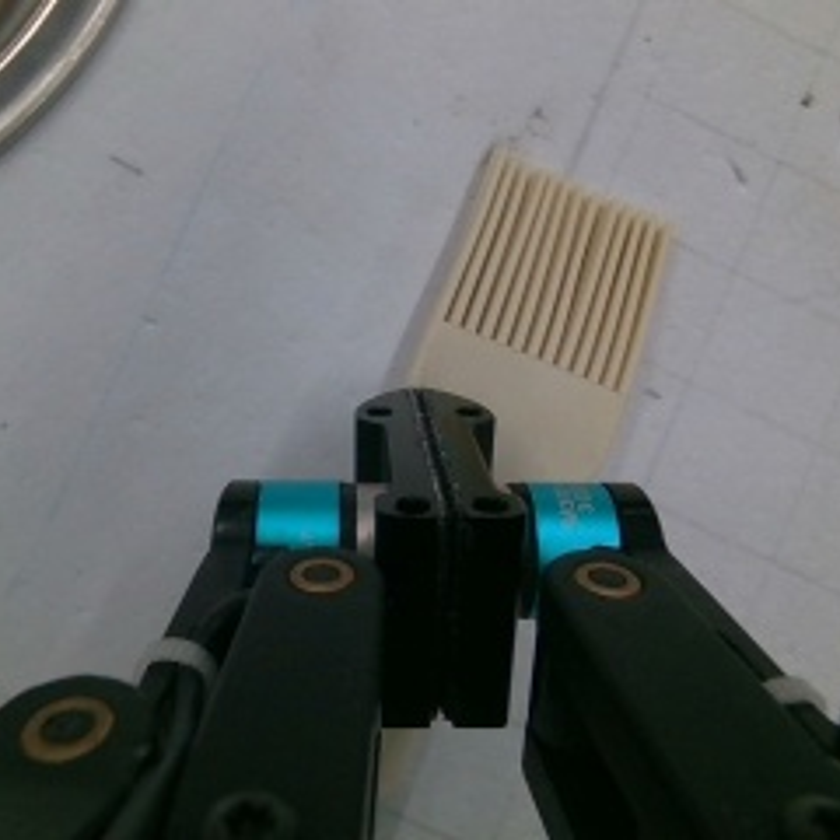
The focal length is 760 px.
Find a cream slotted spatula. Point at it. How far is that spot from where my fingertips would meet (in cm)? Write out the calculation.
Where the fingertips would meet: pixel (408, 469), depth: about 11.4 cm
Cream slotted spatula: pixel (537, 299), depth: about 11.7 cm
Forward = object depth - fingertip depth = 11.7 - 11.4 = 0.3 cm
Right of the fingertips: about 2.0 cm
Down from the fingertips: about -2.6 cm
Distance = sqrt(forward^2 + right^2 + down^2) = sqrt(0.3^2 + 2.0^2 + (-2.6)^2) = 3.3 cm
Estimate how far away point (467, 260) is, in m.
0.12
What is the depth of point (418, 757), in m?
0.11
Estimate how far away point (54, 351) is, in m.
0.11
